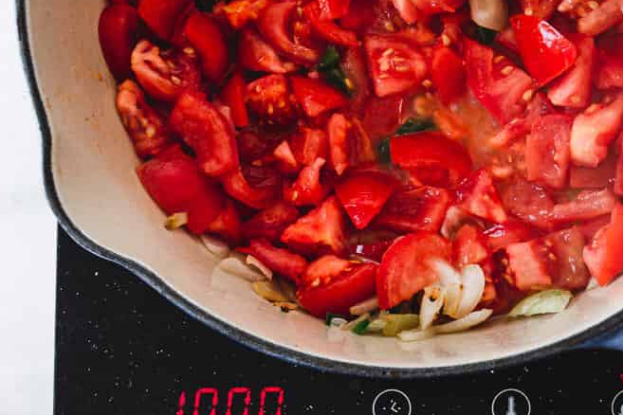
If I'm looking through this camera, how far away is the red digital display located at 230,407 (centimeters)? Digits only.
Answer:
63.1
